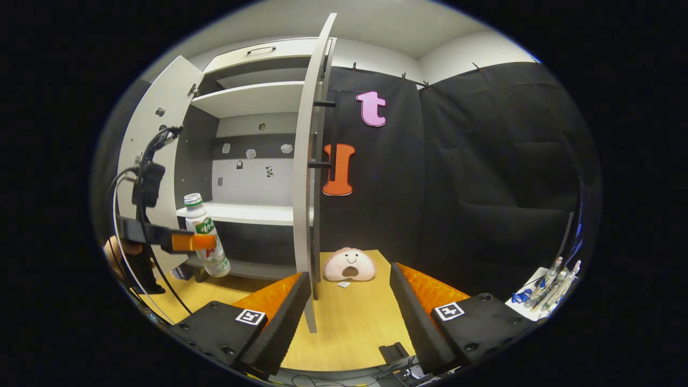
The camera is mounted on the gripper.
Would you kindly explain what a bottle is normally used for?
A bottle is normally used for holding liquids, such as drinks.

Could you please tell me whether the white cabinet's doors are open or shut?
The white cabinet's doors are open.

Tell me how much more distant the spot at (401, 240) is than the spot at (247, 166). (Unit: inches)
15 in

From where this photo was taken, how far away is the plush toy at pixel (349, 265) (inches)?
26 in

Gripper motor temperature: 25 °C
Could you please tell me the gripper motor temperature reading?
It is 25 °C.

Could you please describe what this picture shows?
A fisheye view shows a gripper with orange-and-black fingers facing a white cabinet, a smiling plush toy on a wooden surface, a bottle held by another gripper at the left, and black fabric with a pink and an orange letter on it.

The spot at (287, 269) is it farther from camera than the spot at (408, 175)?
Nope

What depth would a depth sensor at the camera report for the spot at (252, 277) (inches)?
17 in

